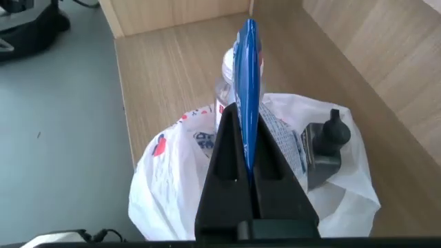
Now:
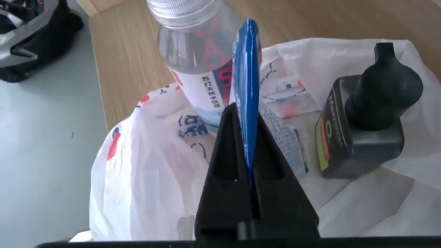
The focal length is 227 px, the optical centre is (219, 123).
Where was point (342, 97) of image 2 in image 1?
[311, 135]
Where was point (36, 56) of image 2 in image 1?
[11, 48]
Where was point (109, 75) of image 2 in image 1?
[132, 90]
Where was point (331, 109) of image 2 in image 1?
[303, 141]
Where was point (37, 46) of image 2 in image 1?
[17, 39]
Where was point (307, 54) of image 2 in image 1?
[290, 104]
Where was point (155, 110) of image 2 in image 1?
[188, 126]
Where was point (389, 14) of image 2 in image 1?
[341, 82]
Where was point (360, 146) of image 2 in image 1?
[319, 164]
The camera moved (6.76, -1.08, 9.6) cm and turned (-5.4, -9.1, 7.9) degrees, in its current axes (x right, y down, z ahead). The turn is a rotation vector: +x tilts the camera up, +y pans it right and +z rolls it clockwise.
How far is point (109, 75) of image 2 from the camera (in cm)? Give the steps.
Same point in image 1: (132, 90)
Lens distortion: small
Without the rotation = (132, 90) rotated by (5.4, 9.1, -7.9) degrees = (165, 79)
Disparity in x = 165 - 109 = 56 px
Pixels from centre = 165 - 219 = -54 px
Depth = (focal length × move right - pixels from centre × move ahead) / disparity = (227 × 6.76 - (-54) × 9.6) / 56 = (1534.52 - (-518.4)) / 56 = 2052.92 / 56 = 36.7 cm
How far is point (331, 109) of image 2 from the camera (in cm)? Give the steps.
Same point in image 1: (303, 141)
Lens distortion: small
Without the rotation = (303, 141) rotated by (5.4, 9.1, -7.9) degrees = (347, 105)
Disparity in x = 347 - 331 = 16 px
Pixels from centre = 347 - 219 = 128 px
Depth = (focal length × move right - pixels from centre × move ahead) / disparity = (227 × 6.76 - 128 × 9.6) / 16 = (1534.52 - 1228.8) / 16 = 305.72 / 16 = 19.1 cm
